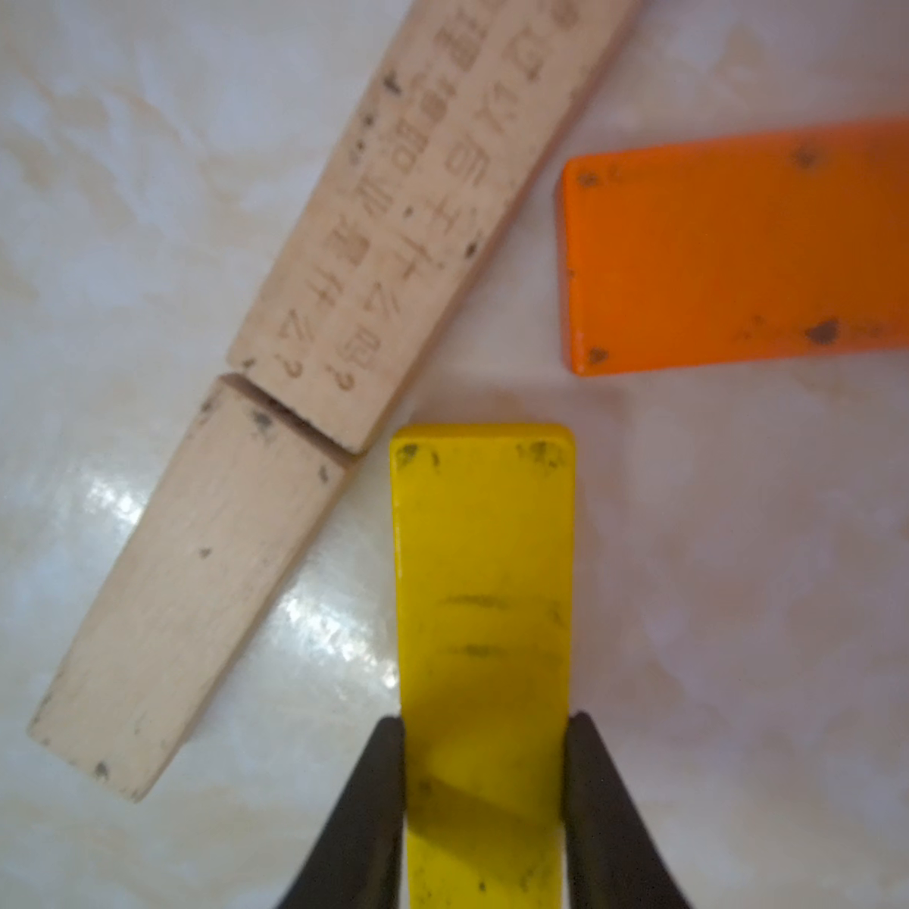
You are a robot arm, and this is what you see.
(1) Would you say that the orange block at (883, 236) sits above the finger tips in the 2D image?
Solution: yes
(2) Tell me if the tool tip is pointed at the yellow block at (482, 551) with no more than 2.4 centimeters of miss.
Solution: no
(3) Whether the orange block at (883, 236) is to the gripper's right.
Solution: yes
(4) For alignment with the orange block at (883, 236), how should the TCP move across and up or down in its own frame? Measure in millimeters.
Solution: right 58 millimeters / up 81 millimeters
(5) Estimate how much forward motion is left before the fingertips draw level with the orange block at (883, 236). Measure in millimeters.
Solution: 15 millimeters
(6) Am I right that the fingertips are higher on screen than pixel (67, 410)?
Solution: no
